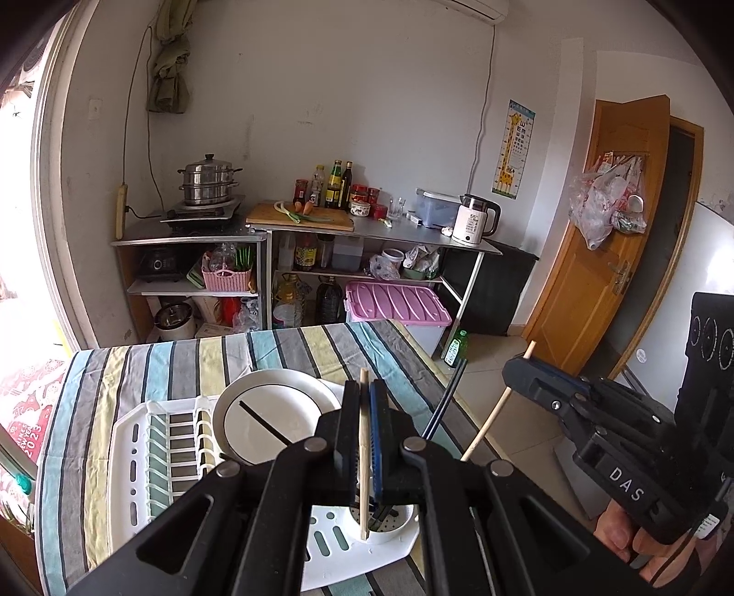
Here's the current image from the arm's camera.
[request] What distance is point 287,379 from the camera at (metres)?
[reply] Approx. 0.35 metres.
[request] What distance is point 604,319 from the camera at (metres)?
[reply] Approx. 1.04 metres.
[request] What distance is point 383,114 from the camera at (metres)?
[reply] Approx. 1.22 metres.
